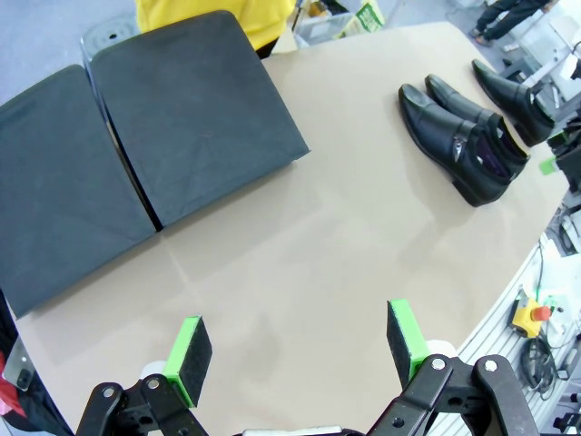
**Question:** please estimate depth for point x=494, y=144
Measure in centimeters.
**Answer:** 52.8 cm

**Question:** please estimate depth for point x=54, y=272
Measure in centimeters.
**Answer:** 30.7 cm

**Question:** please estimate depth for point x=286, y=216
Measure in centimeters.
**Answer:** 46.4 cm

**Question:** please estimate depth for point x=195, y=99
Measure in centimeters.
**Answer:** 38.2 cm

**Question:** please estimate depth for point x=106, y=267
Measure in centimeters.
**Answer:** 38.2 cm

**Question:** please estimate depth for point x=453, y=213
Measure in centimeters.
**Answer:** 54.3 cm

